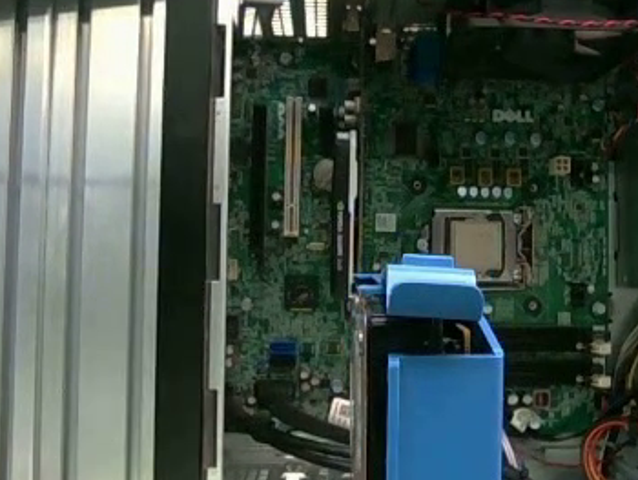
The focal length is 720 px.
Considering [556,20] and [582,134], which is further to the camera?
[582,134]

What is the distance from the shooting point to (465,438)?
118 mm

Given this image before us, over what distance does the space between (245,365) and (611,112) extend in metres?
0.285

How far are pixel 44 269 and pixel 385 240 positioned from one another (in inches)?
8.52

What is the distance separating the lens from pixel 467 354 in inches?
4.66

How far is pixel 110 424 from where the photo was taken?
46.3 cm

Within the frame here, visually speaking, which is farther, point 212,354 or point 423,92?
point 423,92

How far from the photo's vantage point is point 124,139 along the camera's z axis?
0.470m

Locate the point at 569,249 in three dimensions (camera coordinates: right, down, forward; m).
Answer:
(0.161, 0.006, 0.450)

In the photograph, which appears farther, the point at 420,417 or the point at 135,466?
the point at 135,466

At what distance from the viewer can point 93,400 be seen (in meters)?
0.464

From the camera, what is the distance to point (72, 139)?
472 millimetres

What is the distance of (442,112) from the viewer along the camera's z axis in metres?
0.455

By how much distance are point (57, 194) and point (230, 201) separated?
0.113 m

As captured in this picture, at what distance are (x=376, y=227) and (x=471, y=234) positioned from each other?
60 mm

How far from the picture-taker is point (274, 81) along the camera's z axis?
1.494 feet

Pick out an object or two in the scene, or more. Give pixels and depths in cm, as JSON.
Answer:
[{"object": "motherboard", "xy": [411, 152], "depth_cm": 45.1}]

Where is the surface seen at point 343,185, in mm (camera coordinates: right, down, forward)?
(14, -29, 384)
